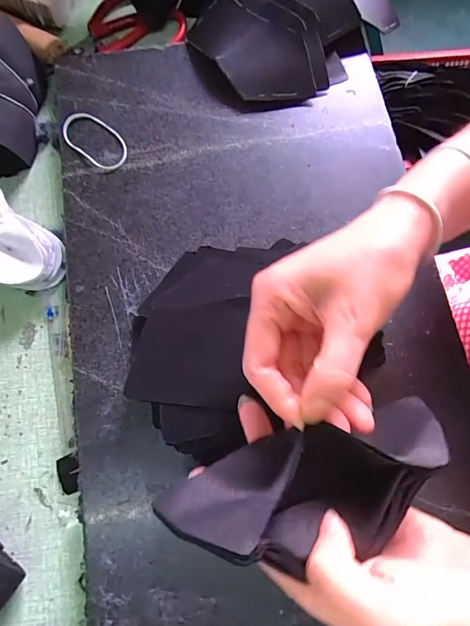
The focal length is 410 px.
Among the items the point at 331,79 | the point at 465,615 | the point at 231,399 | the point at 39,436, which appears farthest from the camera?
the point at 331,79

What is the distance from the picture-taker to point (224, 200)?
0.350m

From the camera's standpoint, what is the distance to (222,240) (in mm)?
339

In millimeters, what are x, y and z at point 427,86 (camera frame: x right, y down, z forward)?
(301, -355, 634)

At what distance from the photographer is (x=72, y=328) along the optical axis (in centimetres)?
32.2

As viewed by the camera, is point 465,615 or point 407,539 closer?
point 465,615

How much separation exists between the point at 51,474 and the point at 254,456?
0.186 meters

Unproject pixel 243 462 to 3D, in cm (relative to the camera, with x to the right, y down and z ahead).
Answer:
(0.5, 8.1, 22.0)

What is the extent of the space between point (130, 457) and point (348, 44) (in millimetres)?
413

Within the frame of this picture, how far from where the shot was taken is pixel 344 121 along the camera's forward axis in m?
0.370

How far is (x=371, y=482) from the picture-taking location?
0.655 ft

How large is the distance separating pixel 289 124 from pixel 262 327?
244 millimetres

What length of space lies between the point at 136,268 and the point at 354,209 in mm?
190

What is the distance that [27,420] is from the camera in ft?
1.075

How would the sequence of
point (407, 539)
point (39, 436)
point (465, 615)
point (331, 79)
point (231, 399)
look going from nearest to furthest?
point (465, 615), point (407, 539), point (231, 399), point (39, 436), point (331, 79)

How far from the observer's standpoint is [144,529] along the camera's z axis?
0.279m

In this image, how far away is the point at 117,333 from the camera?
12.55 inches

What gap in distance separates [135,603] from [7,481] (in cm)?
13.5

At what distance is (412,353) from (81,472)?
261 mm

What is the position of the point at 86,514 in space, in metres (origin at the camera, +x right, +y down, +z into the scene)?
(-0.104, 0.141, 0.284)

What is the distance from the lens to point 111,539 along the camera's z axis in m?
0.278

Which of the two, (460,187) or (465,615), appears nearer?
(465,615)

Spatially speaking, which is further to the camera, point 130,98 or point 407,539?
point 130,98
